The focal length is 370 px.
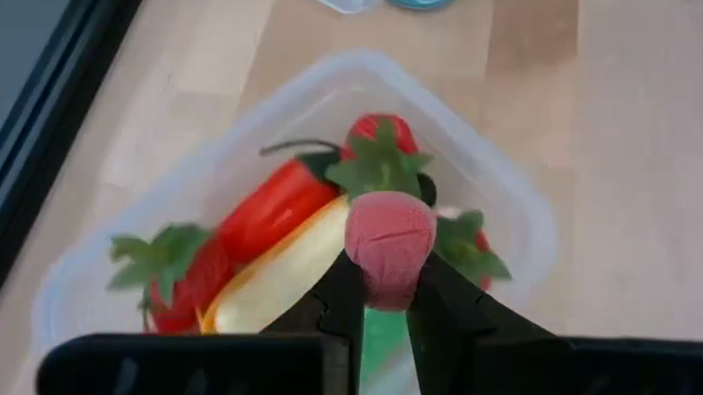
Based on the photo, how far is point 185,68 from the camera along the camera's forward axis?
23.3cm

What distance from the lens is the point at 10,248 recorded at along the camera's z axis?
20.0 cm

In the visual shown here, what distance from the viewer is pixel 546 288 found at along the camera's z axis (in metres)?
0.166

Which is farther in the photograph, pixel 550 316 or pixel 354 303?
pixel 550 316

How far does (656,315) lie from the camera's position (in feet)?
0.515

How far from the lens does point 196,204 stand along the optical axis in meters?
0.154

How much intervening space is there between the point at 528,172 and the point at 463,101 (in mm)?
52

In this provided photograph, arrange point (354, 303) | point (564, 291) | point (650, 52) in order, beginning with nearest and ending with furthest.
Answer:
point (354, 303)
point (564, 291)
point (650, 52)

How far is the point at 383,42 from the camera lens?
0.221 m

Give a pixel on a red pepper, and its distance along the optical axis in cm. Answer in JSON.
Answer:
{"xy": [275, 202], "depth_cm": 16.1}

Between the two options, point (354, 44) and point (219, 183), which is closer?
point (219, 183)

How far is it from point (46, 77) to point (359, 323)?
25.9 centimetres

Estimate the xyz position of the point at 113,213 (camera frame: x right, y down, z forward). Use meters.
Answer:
(-0.134, 0.009, 0.204)

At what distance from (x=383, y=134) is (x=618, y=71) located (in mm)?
154

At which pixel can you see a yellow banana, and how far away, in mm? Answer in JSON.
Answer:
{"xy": [283, 276], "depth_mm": 146}

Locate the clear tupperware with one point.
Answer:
(509, 188)

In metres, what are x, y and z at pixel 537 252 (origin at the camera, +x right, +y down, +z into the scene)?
(0.087, 0.026, 0.172)

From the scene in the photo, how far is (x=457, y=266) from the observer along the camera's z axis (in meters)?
0.115

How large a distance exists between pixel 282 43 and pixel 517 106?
0.477 ft

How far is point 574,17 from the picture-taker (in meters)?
0.211
